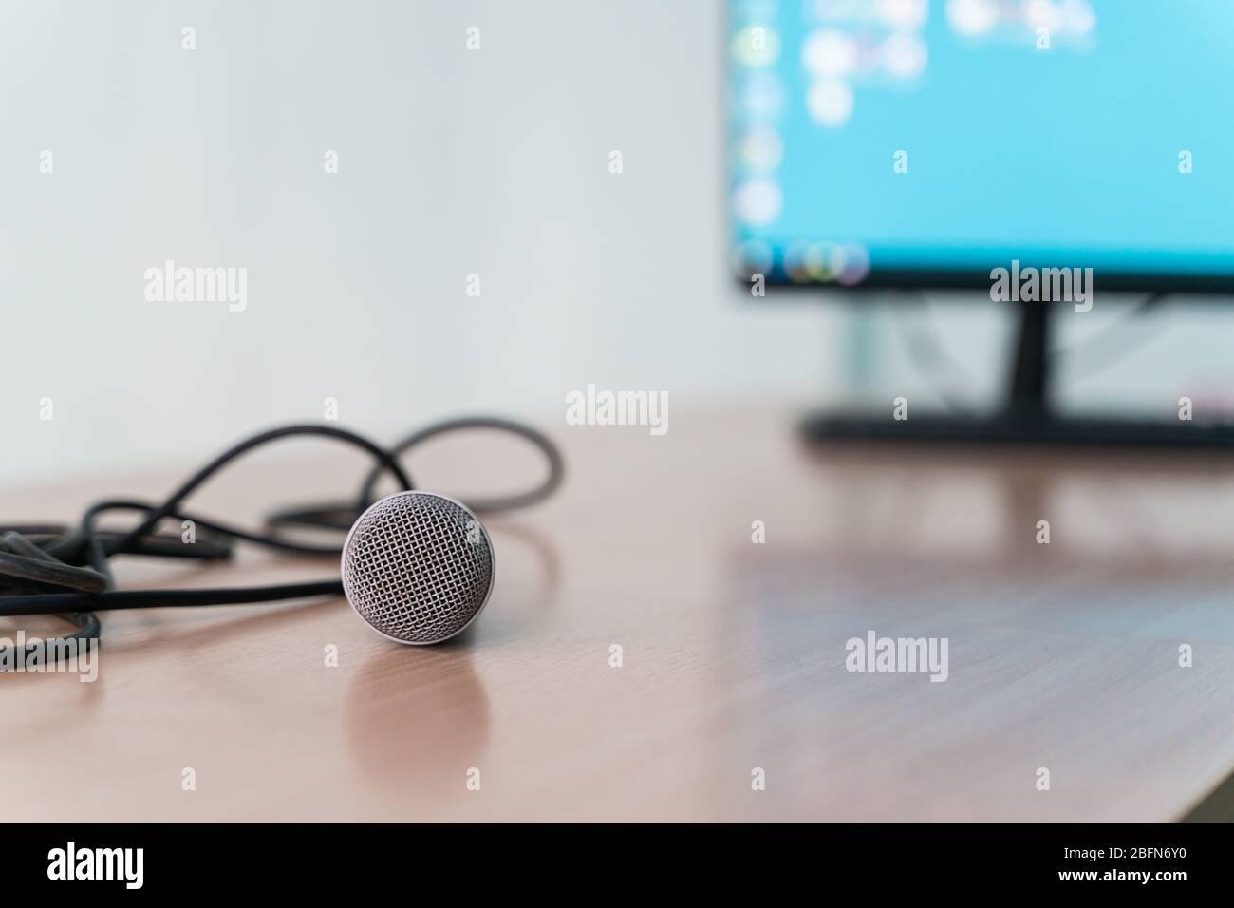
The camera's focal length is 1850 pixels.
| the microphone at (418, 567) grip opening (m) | 0.051 |
